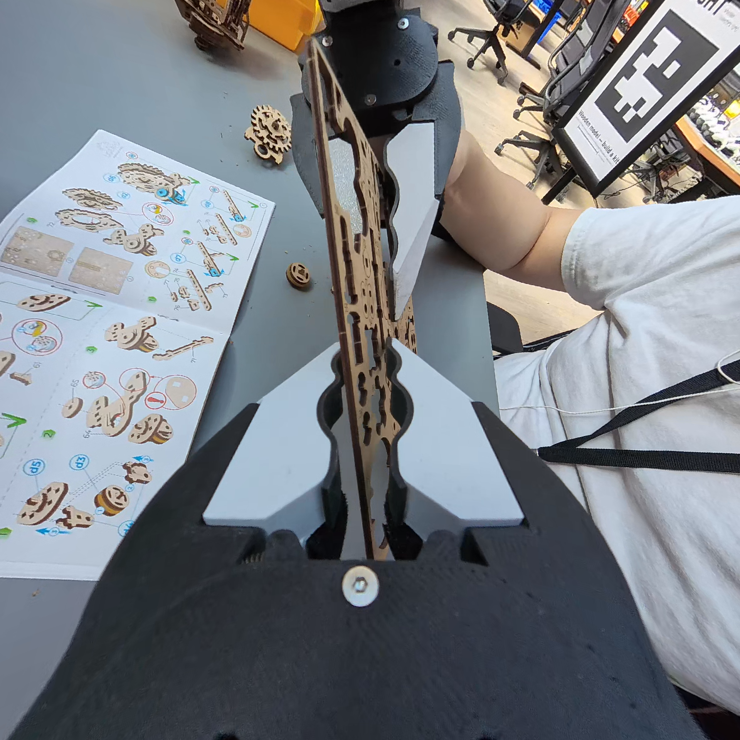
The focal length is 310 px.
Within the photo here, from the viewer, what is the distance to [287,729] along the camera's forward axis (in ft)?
0.123

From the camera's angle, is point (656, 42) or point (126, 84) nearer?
point (126, 84)

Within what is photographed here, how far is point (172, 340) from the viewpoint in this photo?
20.3 cm

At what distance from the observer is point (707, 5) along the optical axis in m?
0.526

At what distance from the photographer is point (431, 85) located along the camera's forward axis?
6.30 inches

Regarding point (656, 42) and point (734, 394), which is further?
point (656, 42)

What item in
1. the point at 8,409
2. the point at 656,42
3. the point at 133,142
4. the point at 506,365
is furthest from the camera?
the point at 656,42

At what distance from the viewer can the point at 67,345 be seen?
0.176 metres

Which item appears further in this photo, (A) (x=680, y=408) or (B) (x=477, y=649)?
(A) (x=680, y=408)

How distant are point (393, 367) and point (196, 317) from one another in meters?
0.174

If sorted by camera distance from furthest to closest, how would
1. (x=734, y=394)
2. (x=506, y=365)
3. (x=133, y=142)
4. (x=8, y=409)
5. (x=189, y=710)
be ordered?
(x=506, y=365), (x=133, y=142), (x=734, y=394), (x=8, y=409), (x=189, y=710)

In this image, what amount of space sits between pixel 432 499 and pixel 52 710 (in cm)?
6.4

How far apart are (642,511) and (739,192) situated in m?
2.714

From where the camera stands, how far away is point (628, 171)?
343.1 centimetres

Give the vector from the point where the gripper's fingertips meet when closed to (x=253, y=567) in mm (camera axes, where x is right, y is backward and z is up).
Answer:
(-19, 100, -48)

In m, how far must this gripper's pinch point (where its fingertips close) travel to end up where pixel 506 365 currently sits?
0.305

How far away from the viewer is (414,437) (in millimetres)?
82

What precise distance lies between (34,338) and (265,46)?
0.460 metres

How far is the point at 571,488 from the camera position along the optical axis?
288 mm

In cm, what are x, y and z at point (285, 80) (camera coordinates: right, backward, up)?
(-10.6, -38.7, 36.1)

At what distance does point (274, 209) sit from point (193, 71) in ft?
0.611

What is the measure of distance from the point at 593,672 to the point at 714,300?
13.65 inches

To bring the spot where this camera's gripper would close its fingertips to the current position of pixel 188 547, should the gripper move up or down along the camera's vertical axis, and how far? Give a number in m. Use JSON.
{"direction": "down", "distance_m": 0.048}

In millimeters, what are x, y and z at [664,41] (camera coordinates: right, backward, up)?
(552, -583, 617)

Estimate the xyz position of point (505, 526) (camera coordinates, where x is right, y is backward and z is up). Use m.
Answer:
(0.027, -0.063, -0.032)

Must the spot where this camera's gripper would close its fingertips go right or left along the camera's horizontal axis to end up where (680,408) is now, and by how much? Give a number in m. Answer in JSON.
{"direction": "right", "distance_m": 0.250}

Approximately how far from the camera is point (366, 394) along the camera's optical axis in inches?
4.72
